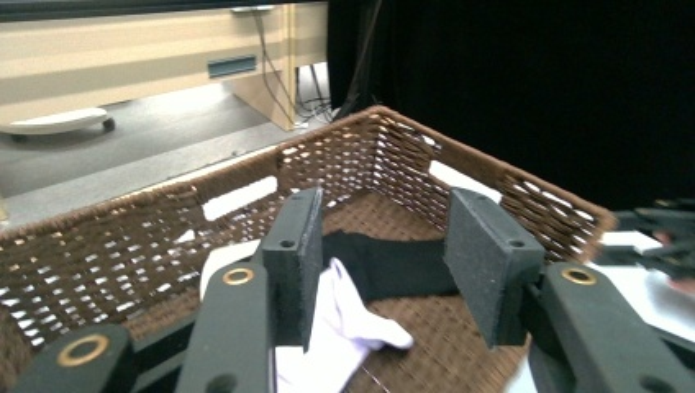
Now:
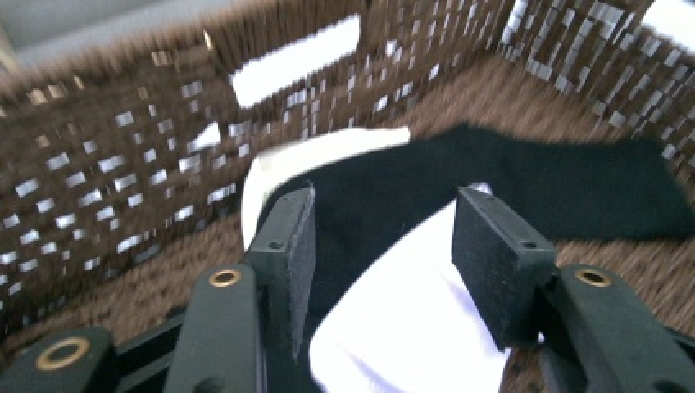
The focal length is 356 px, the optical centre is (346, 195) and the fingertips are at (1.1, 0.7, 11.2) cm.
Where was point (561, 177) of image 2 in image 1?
[403, 260]
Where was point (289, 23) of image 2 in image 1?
[235, 180]
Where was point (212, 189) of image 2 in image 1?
[182, 272]
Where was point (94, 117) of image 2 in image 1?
[133, 223]
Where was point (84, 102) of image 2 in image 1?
[132, 215]
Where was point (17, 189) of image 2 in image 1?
[86, 258]
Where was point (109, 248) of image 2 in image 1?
[113, 307]
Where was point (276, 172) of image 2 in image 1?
[224, 259]
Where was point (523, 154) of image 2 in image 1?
[381, 247]
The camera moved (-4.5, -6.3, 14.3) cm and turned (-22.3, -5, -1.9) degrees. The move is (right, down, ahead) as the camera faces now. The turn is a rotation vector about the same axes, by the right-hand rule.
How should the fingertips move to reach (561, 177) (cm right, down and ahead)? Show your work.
In image 1: (403, 260)
Lens distortion: small
Without the rotation = (403, 260) rotated by (22.3, 5, 1.9) degrees = (436, 122)
Disparity in x = 436 - 561 = -125 px
Pixels from centre = 436 - 346 = 90 px
Depth = (focal length × move right - pixels from centre × move ahead) / disparity = (356 × (-4.5) - 90 × 14.3) / (-125) = (-1602 - 1287) / (-125) = -2889 / (-125) = 23.1 cm
Right of the camera ≈ 14.1 cm
Down from the camera ≈ -1.2 cm
From the fingertips = (right, down, depth) - fingertips = (14.1, -1.2, 23.1) - (1.1, 0.7, 11.2) = (13.0, -1.9, 11.9) cm
Between the fingers? no
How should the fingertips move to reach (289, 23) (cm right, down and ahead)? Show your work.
In image 1: (235, 180)
Lens distortion: small
Without the rotation = (235, 180) rotated by (22.3, 5, 1.9) degrees = (262, 30)
Disparity in x = 262 - 289 = -27 px
Pixels from centre = 262 - 346 = -84 px
Depth = (focal length × move right - pixels from centre × move ahead) / disparity = (356 × (-4.5) - (-84) × 14.3) / (-27) = (-1602 - (-1201.2)) / (-27) = -400.8 / (-27) = 14.8 cm
Right of the camera = (x - centre x) × depth / focal length = (289 - 346) × 14.8 / 356 = -2.4 cm
Down from the camera = (y - centre y) × depth / focal length = (23 - 195) × 14.8 / 356 = -7.2 cm
From the fingertips = (right, down, depth) - fingertips = (-2.4, -7.2, 14.8) - (1.1, 0.7, 11.2) = (-3.5, -7.9, 3.6) cm
Between the fingers? no
